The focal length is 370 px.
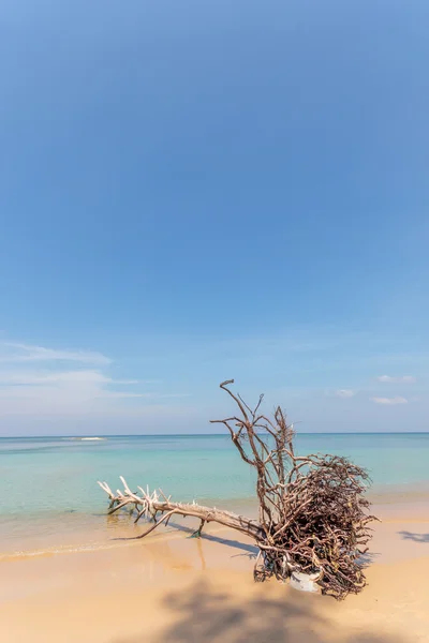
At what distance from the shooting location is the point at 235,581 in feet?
22.0

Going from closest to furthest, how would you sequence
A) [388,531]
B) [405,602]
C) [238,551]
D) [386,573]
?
[405,602] < [386,573] < [238,551] < [388,531]

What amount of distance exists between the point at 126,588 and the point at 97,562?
1.91 m

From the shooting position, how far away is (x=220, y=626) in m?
5.14

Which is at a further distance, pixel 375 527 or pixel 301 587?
pixel 375 527

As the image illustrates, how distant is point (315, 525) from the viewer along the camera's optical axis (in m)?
6.55

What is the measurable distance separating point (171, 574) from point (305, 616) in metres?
3.02

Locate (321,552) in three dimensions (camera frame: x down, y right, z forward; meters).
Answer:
(3.98, 1.84, 6.33)

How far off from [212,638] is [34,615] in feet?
9.50

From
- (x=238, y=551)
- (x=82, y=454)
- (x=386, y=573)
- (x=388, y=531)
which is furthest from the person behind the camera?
(x=82, y=454)

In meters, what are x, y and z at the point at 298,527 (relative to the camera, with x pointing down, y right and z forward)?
(3.64, 1.48, 6.48)

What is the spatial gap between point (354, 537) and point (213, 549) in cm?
390

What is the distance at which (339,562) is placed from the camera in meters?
6.10

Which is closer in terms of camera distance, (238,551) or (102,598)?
(102,598)

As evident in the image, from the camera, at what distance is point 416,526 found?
10.8 m

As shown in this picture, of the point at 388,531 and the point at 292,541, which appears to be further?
the point at 388,531

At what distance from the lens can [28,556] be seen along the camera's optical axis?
858 cm

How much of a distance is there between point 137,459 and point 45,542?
28.2 meters

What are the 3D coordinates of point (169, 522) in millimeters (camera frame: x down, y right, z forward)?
(6402, -1417, 11719)

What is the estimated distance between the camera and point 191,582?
6828mm

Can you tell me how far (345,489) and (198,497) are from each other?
10.2 meters

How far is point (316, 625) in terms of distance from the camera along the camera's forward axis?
5.07 m

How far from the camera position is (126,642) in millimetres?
4816
